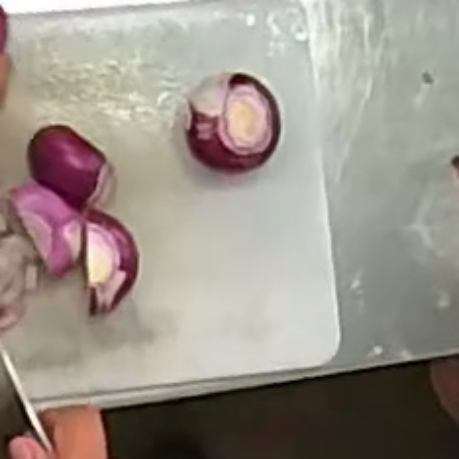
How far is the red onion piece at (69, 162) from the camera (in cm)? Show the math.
Edge pixels: (30, 139), (110, 192)
True span ≈ 4.9 cm
Apparent span = √((110 - 30)² + (192 - 139)²) = 96 px
Focal length ≈ 1170 px
Distance from the camera = focal length × true span / apparent span = 1170 × 4.9 / 96 = 59.7 cm
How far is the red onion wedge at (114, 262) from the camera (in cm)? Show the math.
Edge pixels: (102, 211), (102, 315)
True span ≈ 5.3 cm
Apparent span = 315 - 211 = 104 px
Distance from the camera = focal length × true span / apparent span = 1170 × 5.3 / 104 = 59.6 cm
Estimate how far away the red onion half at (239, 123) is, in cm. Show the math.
Edge pixels: (234, 72), (234, 173)
True span ≈ 5.2 cm
Apparent span = 173 - 72 = 101 px
Distance from the camera = focal length × true span / apparent span = 1170 × 5.2 / 101 = 60.2 cm
